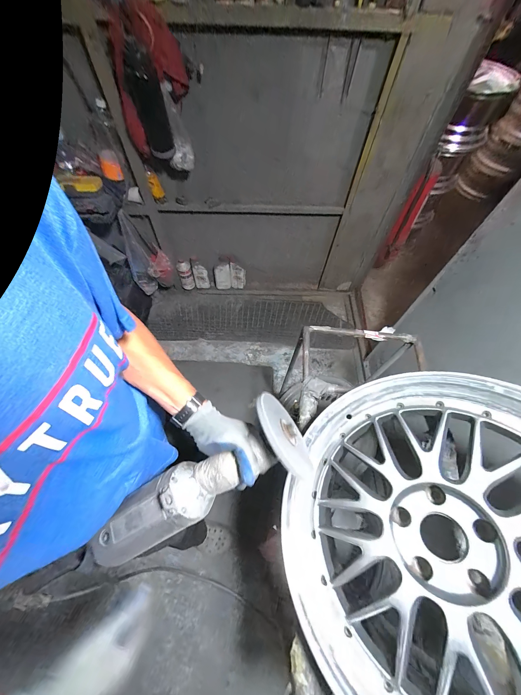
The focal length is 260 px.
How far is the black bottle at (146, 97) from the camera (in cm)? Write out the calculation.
Edges: (126, 37), (170, 160)
True size ≈ 43.3 cm
Size in the image = √((170 - 126)² + (160 - 37)²) = 131 px
Distance from the camera = focal length · true size / size in the image = 260 · 43.3 / 131 = 85.9 cm
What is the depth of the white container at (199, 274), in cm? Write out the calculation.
Edges: (197, 261), (204, 289)
True size ≈ 18.4 cm
Size in the image = √((204 - 197)² + (289 - 261)²) = 29 px
Distance from the camera = focal length · true size / size in the image = 260 · 18.4 / 29 = 165.0 cm
